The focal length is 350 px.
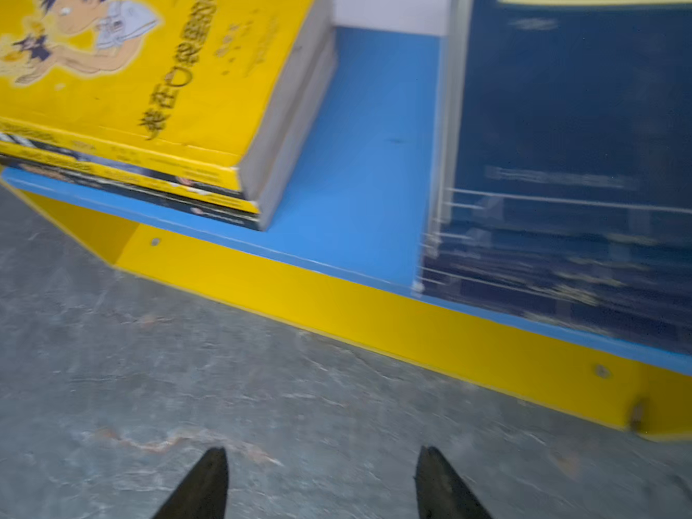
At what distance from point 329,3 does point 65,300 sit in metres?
0.367

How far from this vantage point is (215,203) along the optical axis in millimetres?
192

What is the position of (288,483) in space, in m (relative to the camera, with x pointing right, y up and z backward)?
(-0.047, -0.167, -0.273)

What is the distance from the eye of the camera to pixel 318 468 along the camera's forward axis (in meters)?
0.277

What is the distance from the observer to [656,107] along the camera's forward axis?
146mm

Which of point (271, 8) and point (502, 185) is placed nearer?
point (502, 185)

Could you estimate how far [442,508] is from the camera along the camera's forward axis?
77mm

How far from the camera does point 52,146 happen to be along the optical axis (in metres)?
0.185

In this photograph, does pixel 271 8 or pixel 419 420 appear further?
pixel 419 420

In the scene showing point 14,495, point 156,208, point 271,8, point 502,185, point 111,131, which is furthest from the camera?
point 14,495

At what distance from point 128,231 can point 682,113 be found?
42.0 cm

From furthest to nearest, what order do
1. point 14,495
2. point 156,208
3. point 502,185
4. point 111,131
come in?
point 14,495
point 156,208
point 111,131
point 502,185

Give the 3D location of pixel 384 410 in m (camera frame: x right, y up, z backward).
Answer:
(0.031, -0.119, -0.296)

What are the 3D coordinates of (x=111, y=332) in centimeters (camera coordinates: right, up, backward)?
(-23.5, -6.8, -33.1)

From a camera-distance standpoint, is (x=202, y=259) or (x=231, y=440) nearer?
(x=231, y=440)

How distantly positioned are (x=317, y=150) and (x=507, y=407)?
24.3 centimetres

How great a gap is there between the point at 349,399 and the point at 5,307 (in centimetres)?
38.0

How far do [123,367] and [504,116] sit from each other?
35.5cm

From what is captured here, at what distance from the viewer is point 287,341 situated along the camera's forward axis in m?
0.324

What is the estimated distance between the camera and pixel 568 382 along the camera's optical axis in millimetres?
293

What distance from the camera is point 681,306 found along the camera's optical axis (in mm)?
152

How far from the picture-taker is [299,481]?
27.3cm

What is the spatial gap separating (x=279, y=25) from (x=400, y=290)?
147mm
